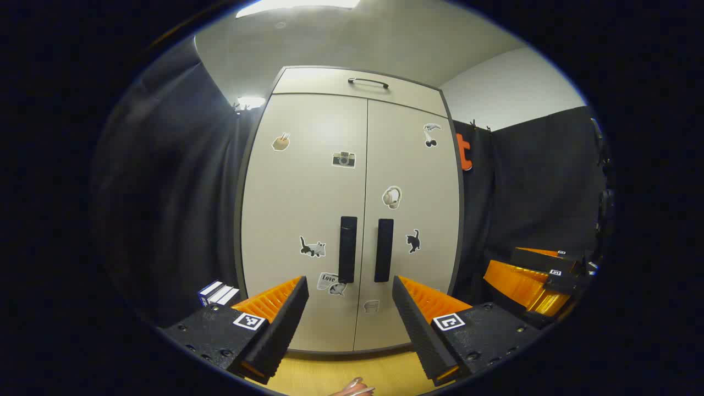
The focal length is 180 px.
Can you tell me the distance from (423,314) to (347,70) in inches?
23.76

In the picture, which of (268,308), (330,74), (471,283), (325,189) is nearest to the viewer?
(268,308)

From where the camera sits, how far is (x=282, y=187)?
33.1 cm

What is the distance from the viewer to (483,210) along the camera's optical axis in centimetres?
90.3

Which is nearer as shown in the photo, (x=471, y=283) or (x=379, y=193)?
(x=379, y=193)

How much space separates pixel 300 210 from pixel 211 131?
866mm

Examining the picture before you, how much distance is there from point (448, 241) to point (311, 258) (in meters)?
0.317

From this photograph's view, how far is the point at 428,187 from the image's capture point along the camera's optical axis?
37.3cm

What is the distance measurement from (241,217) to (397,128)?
416 millimetres

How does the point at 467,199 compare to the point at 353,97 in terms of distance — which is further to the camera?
the point at 467,199

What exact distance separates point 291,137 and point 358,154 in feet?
0.503

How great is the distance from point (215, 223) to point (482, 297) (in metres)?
1.752

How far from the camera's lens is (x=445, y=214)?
0.373 m

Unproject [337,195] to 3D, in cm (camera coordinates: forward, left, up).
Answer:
(34.6, 2.7, 1.0)

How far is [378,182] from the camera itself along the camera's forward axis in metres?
0.359

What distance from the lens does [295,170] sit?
0.338m

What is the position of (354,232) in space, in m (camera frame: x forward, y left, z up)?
(0.309, -0.005, -0.067)

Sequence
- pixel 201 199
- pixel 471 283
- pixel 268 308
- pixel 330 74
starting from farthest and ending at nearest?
pixel 471 283
pixel 201 199
pixel 330 74
pixel 268 308

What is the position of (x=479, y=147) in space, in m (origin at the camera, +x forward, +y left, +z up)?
(0.922, -0.880, 0.412)

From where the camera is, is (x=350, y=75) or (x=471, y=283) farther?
(x=471, y=283)

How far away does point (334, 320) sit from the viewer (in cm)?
31.9

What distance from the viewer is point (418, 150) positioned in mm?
381

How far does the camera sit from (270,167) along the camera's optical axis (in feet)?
1.083
